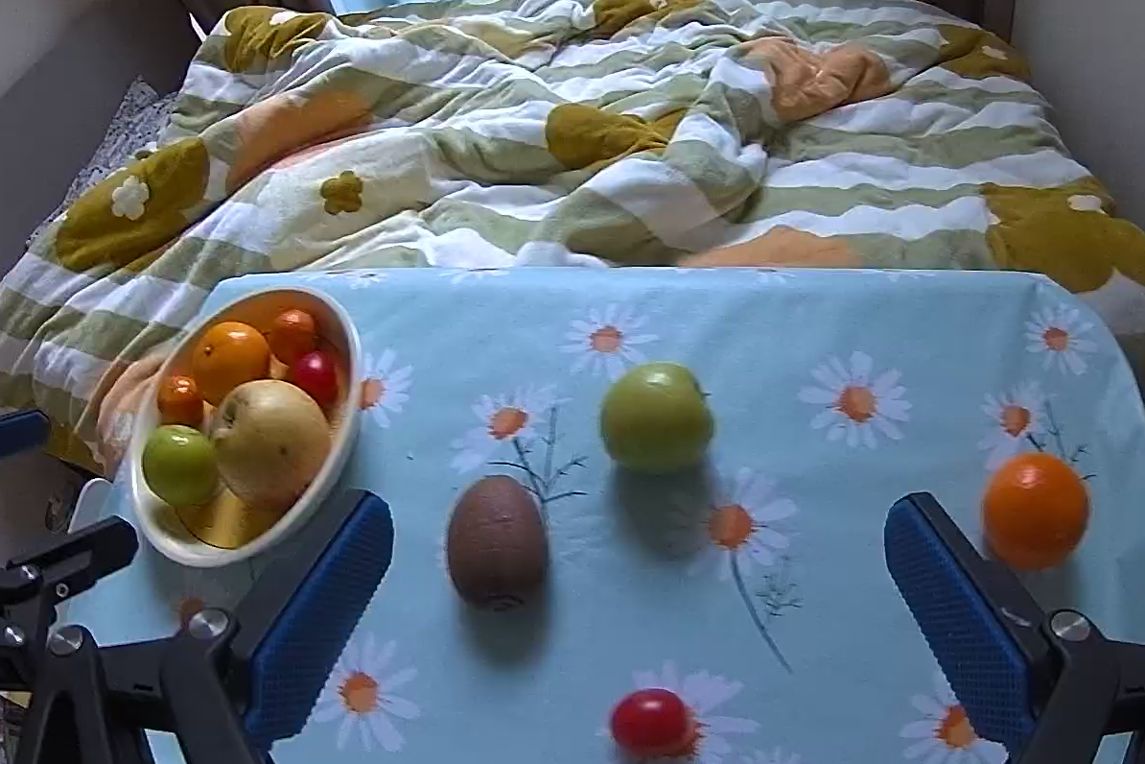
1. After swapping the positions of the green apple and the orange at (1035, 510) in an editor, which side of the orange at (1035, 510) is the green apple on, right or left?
right
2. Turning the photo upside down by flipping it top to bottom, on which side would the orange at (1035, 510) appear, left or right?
right
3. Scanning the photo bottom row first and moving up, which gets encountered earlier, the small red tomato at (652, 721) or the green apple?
the small red tomato
